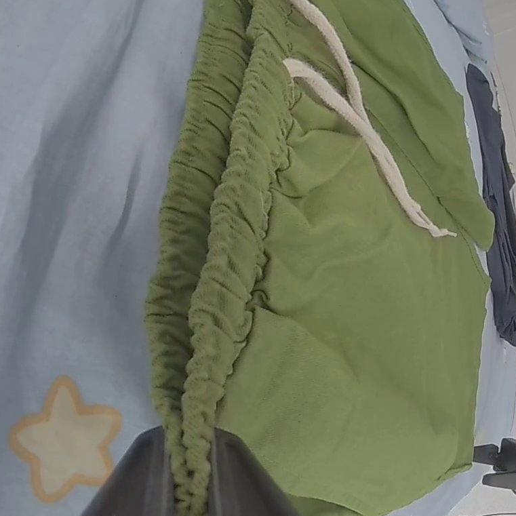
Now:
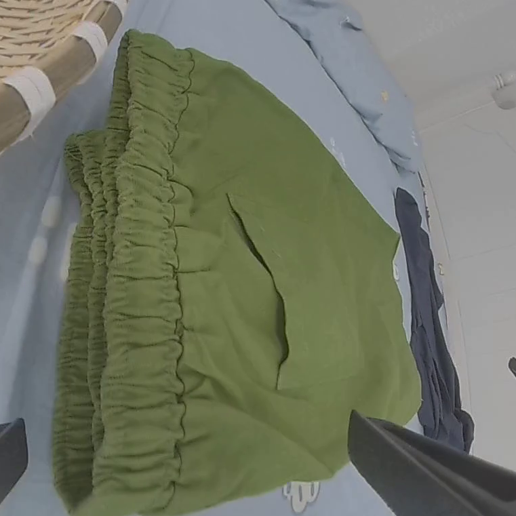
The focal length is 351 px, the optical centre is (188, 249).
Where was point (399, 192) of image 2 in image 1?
[471, 69]
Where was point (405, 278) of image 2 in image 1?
[477, 146]
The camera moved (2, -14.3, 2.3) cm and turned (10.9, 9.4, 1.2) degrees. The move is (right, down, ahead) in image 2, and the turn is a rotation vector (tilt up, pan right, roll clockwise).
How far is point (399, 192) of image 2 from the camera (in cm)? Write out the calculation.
Same point in image 1: (471, 69)
Lens distortion: too large to triangulate
Depth ≈ 67.2 cm
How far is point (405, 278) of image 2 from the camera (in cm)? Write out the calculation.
Same point in image 1: (477, 146)
Lens distortion: too large to triangulate
Depth ≈ 58.1 cm
